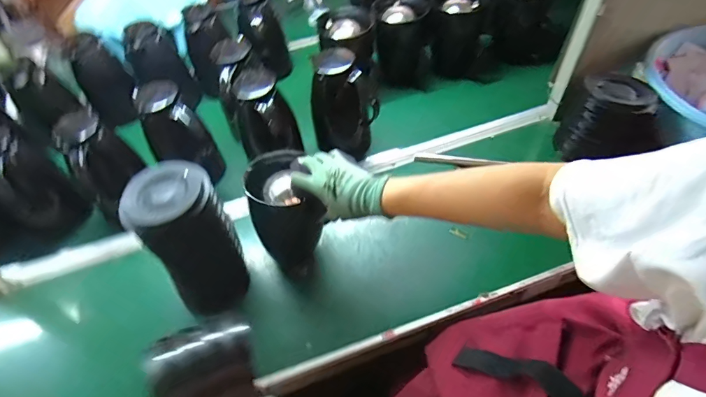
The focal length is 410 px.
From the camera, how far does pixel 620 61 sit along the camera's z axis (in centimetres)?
108.8

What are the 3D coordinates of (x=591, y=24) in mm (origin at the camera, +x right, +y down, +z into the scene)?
(443, -325, 754)

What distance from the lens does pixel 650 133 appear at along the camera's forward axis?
2.472ft

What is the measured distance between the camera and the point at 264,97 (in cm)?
73.6

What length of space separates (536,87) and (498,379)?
2.354 feet

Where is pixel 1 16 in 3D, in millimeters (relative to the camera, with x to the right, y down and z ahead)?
(-1320, -683, 1519)

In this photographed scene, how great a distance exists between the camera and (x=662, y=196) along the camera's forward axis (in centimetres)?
27.3

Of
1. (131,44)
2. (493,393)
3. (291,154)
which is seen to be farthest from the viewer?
(131,44)

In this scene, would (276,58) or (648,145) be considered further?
(276,58)

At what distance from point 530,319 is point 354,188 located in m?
0.299

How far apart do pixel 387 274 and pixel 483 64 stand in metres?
0.647

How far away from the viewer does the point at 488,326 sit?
1.968ft

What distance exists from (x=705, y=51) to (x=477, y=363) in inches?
34.84

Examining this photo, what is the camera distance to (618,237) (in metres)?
0.307

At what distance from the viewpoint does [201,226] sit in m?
0.673

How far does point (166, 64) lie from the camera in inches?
39.63

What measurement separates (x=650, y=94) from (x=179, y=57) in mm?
1045

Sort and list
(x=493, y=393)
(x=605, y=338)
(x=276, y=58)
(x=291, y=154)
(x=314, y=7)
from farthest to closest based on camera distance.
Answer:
(x=314, y=7) → (x=276, y=58) → (x=291, y=154) → (x=493, y=393) → (x=605, y=338)

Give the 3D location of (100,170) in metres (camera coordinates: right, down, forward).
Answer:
(-0.487, -0.055, 0.780)

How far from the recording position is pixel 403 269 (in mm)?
762

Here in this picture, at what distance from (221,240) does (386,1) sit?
0.728 m

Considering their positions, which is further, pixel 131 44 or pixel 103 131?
pixel 131 44
